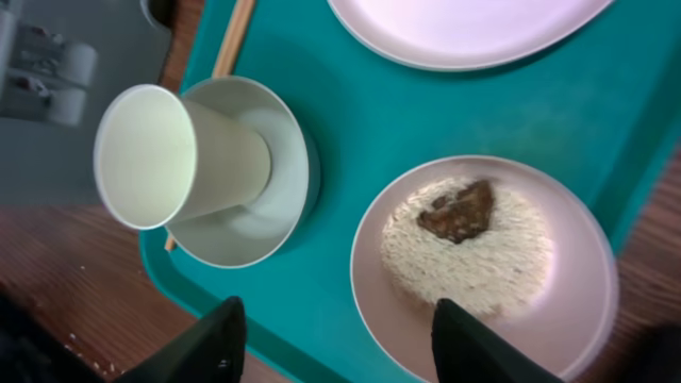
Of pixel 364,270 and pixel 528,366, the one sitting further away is pixel 364,270.
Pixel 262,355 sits 25.3 centimetres from the camera.
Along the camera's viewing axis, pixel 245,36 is 26.3 centimetres out.
